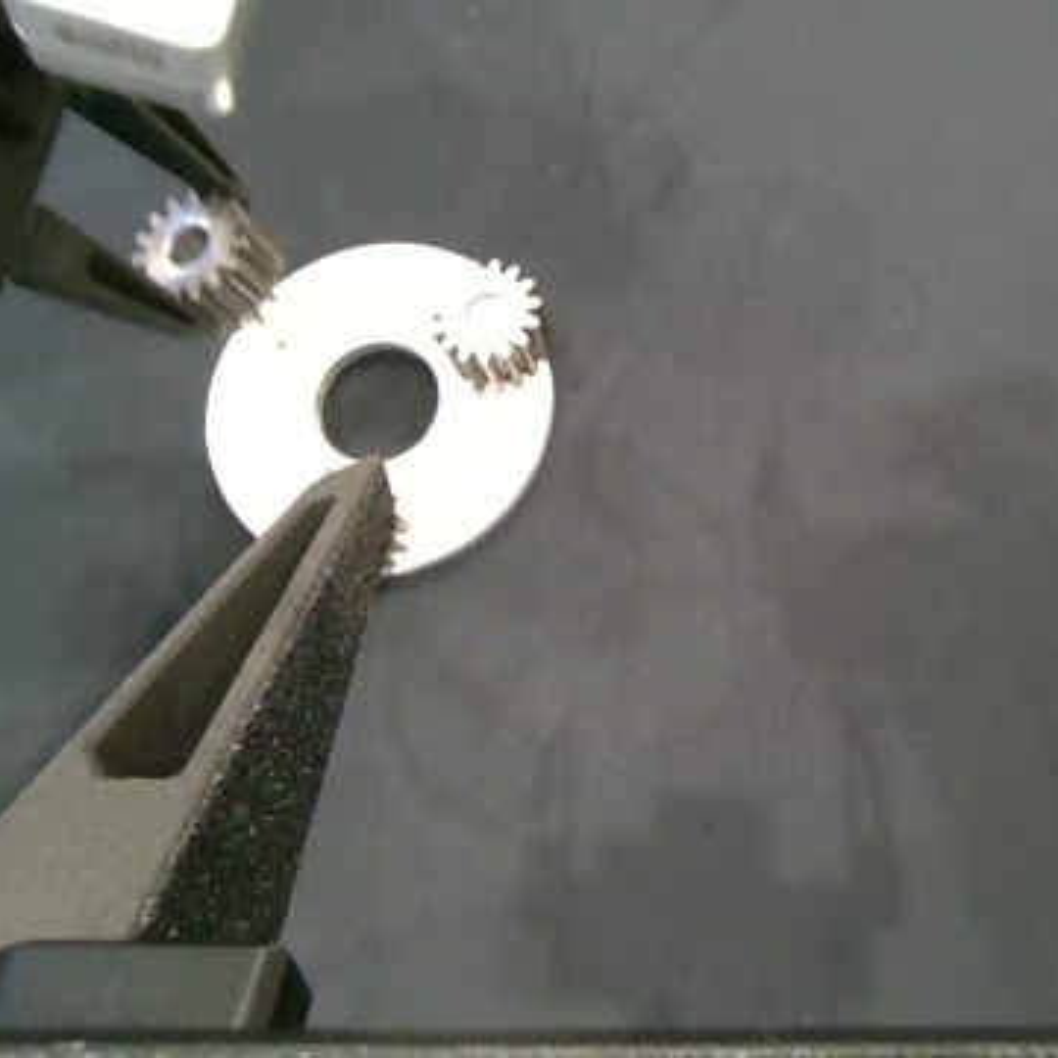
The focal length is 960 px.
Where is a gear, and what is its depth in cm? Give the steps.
Location: (489, 333)
Opposite edges: (459, 371), (536, 294)
Size in the image = sqrt((536 - 459)^2 + (371 - 294)^2) = 109 px
Physical size: about 4.2 cm
Depth = focal length * physical size / size in the image = 960 * 4.2 / 109 = 37.0 cm
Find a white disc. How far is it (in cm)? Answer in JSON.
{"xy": [360, 304], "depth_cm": 38.9}
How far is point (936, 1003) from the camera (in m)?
0.320
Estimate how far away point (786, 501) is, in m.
0.365
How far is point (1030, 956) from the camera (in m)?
0.322
